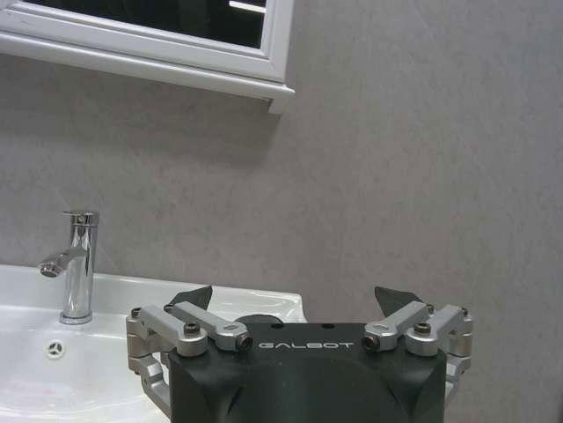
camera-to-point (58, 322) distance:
56 centimeters.
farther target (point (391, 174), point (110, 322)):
Point (391, 174).
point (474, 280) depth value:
78 centimeters.
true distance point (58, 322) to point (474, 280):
84 centimeters.
